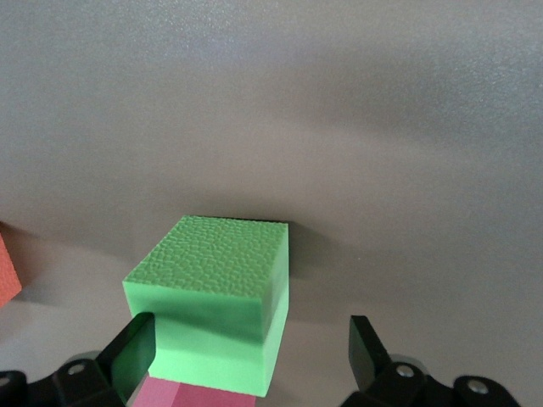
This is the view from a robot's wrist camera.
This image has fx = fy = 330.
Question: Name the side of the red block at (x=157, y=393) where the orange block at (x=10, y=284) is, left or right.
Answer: left

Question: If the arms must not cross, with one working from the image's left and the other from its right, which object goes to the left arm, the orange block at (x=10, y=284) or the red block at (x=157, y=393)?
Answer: the orange block

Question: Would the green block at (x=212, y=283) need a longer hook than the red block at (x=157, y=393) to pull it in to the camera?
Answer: no

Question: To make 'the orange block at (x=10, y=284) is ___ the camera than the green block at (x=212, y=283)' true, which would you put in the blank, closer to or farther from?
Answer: farther from

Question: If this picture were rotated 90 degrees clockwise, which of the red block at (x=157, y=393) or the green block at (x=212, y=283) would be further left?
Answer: the red block

